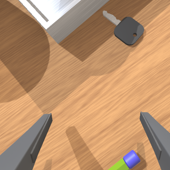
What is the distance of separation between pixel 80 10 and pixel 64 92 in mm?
79

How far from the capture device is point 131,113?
13.0 cm

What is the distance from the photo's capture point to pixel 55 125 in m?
0.139

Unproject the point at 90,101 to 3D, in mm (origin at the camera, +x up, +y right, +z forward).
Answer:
(-15, 6, 137)

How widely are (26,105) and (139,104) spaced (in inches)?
4.33

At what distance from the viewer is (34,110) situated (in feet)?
0.472

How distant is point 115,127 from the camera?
0.427 ft

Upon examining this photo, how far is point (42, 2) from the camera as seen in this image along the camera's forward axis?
0.155 metres

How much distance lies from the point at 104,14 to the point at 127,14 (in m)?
0.024

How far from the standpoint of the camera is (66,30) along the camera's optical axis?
0.457ft

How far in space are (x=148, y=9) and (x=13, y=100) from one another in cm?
16.6

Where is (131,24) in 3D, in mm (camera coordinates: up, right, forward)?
(61, 47, 137)

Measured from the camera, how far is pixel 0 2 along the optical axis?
0.544 feet

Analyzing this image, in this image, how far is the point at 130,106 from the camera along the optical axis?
0.428 ft
